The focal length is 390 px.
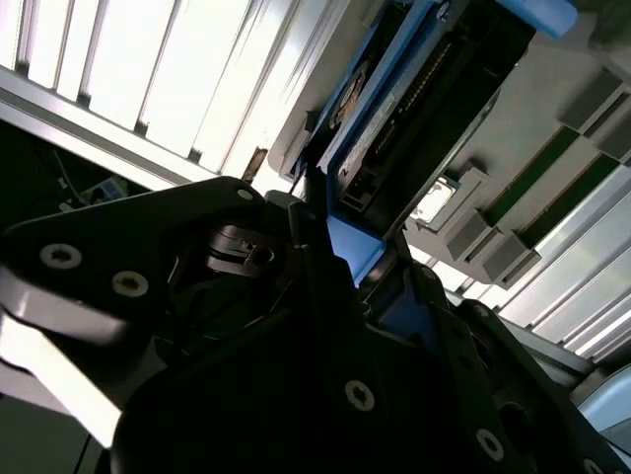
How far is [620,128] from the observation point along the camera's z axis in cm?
24.1

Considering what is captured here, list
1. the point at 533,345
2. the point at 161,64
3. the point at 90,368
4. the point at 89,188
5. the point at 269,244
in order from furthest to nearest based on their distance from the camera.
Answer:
the point at 89,188, the point at 533,345, the point at 161,64, the point at 269,244, the point at 90,368

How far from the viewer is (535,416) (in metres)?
0.092

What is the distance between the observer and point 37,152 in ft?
3.679

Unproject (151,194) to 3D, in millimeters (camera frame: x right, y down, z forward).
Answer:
(-38, -10, 92)

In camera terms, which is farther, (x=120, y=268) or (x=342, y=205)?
(x=342, y=205)

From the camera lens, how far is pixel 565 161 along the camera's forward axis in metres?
0.259

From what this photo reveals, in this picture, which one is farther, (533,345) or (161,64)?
(533,345)

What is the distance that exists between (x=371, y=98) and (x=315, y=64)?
12.8 centimetres

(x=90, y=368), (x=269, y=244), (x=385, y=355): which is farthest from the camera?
(x=269, y=244)

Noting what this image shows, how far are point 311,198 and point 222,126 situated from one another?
162mm

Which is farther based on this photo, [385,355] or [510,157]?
[510,157]

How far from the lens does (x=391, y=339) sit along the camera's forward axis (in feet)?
0.297

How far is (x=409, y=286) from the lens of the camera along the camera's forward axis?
0.115 meters

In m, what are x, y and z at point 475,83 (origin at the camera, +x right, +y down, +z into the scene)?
(0.042, -0.039, 0.101)

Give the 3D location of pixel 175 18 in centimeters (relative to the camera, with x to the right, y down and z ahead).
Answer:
(-8.2, -12.8, 22.9)

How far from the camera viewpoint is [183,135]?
26.7cm

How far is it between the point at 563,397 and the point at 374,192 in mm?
74

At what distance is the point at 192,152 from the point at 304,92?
89 mm

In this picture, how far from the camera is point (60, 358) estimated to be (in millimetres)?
61

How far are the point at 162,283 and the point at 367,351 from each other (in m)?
0.041

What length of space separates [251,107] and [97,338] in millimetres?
217

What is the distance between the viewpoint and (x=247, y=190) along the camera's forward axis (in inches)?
4.47
